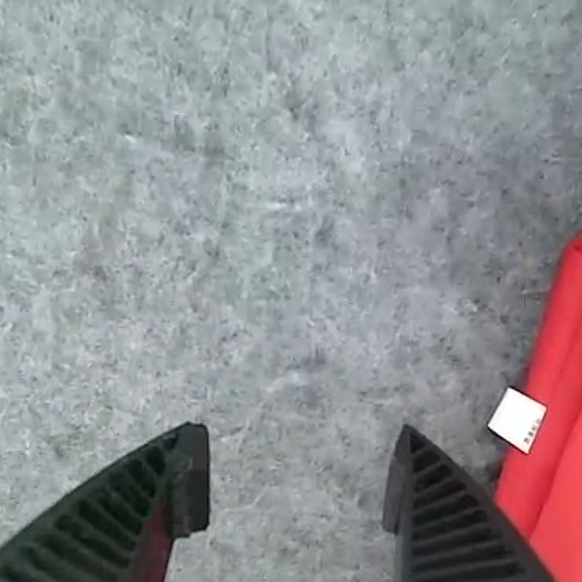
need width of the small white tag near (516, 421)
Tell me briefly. I'd put it at 14mm.
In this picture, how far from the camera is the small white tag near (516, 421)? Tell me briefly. Looks like 214mm.
